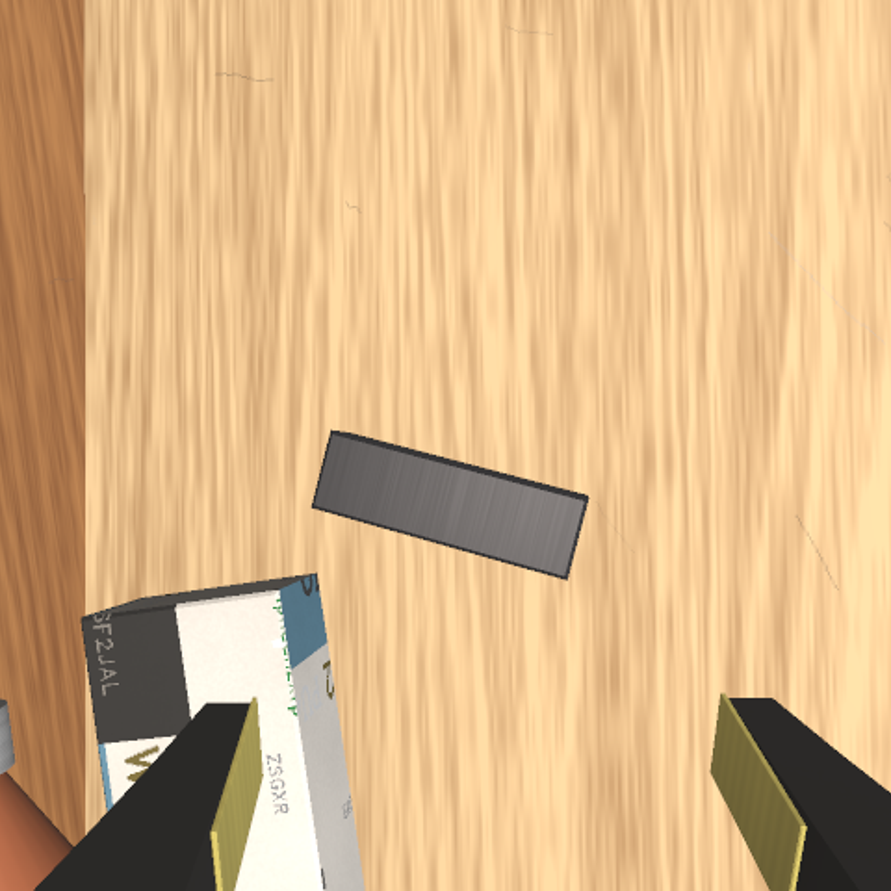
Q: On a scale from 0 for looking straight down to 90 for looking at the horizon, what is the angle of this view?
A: 9°
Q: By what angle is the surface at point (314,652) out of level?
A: 90°
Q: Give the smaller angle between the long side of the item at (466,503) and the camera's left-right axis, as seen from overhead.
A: 15°
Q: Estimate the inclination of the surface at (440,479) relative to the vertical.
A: 90°
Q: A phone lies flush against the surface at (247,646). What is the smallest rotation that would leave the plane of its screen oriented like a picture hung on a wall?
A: 90°
